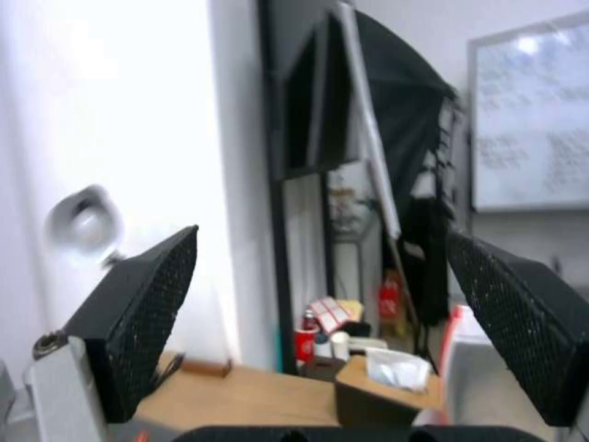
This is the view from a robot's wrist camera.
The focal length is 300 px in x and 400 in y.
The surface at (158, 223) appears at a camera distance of 0.892 m.
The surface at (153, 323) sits 0.084 m from the camera.
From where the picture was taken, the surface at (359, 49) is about 1.033 m away.
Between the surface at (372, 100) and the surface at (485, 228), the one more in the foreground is the surface at (372, 100).
